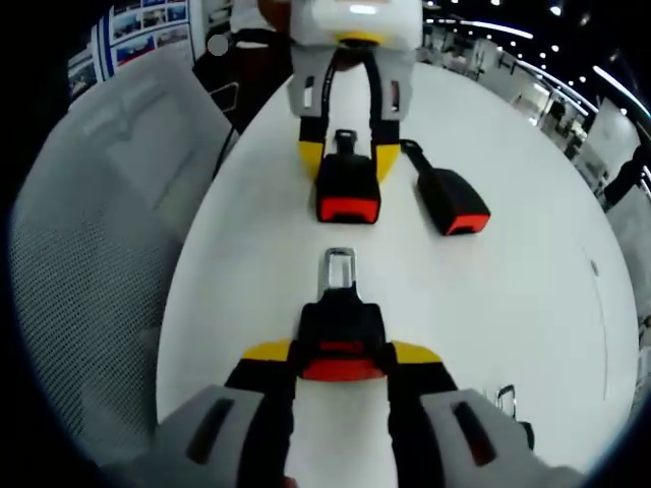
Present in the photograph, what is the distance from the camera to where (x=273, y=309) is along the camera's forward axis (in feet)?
0.454

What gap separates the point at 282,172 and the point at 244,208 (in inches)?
2.31

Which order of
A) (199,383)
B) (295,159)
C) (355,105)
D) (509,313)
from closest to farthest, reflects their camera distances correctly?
(199,383) → (509,313) → (295,159) → (355,105)

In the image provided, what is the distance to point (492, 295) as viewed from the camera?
0.478ft

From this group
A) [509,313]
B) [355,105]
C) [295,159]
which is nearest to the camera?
[509,313]

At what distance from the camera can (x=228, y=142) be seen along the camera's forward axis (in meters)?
0.246

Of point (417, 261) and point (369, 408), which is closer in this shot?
point (369, 408)

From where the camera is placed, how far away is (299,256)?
161mm

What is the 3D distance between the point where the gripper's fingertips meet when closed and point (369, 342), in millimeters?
28

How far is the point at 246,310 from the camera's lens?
137 mm

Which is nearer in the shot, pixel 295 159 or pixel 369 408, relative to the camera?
pixel 369 408

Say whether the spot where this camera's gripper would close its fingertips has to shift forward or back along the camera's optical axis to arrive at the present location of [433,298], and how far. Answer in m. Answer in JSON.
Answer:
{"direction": "forward", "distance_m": 0.020}

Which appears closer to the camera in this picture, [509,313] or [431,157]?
[509,313]

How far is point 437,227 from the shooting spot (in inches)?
7.06

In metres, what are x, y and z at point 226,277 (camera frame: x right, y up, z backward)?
(-0.081, -0.022, -0.149)

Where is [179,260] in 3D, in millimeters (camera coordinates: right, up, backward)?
(-134, -11, -154)

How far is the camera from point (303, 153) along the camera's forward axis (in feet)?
0.546

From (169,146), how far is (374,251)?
0.791 ft

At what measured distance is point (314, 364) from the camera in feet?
0.328

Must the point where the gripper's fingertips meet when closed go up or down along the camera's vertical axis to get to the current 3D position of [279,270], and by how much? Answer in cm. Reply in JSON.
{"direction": "up", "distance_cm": 4.6}

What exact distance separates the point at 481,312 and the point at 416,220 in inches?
3.95

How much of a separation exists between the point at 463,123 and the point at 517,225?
0.929ft

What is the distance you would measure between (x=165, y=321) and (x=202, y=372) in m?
0.054

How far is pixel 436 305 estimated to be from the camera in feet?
0.467

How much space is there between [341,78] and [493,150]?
41.7 cm

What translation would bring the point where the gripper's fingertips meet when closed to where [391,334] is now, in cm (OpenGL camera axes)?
(3.5, 0.4, -0.6)

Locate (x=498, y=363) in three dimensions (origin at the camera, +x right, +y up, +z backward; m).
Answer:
(0.133, -0.092, -0.115)
